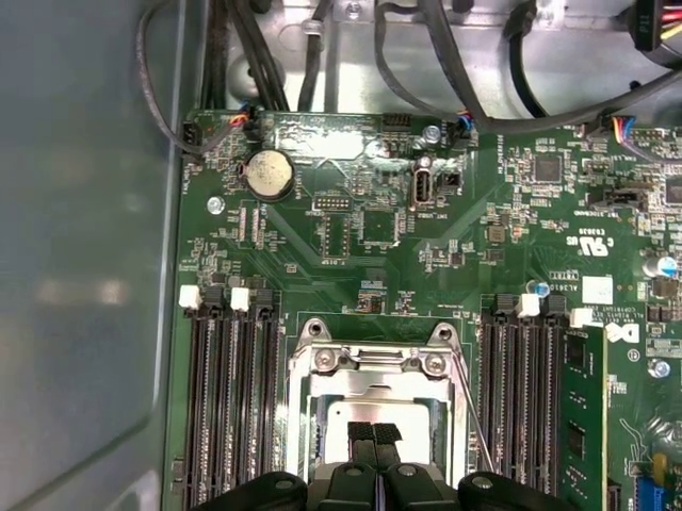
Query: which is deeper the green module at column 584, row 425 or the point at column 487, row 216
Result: point at column 487, row 216
